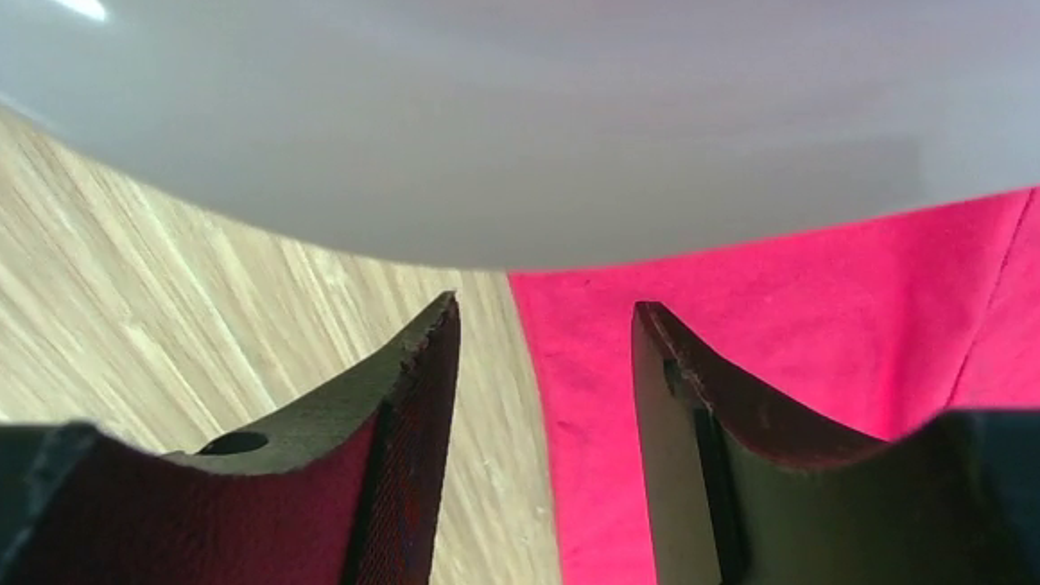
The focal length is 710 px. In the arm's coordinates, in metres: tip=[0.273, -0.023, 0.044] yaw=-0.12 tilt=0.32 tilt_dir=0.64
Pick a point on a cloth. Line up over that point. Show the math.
Cloth: at (983, 302)
Going straight down, the gripper lands at: (516, 223)
Gap right in the image ~ 0.161 m
Gap up in the image ~ -0.059 m
Image right, in the arm's axes = (cos(yaw), sin(yaw)) = (cos(-0.12), sin(-0.12)) = (0.993, -0.120)
Image up, in the arm's axes = (-sin(yaw), cos(yaw)) = (0.120, 0.993)
Move = gap right * image right + gap up * image up = 0.161 * (0.993, -0.120) + (-0.059) * (0.120, 0.993) = (0.153, -0.078) m
Goal = tip + move = (0.273, -0.023) + (0.153, -0.078) = (0.426, -0.101) m
Distance to move = sqrt(0.153**2 + (-0.078)**2) = 0.172 m
Lined up to begin with (within 0.02 m)? 0.172 >= 0.02, so no
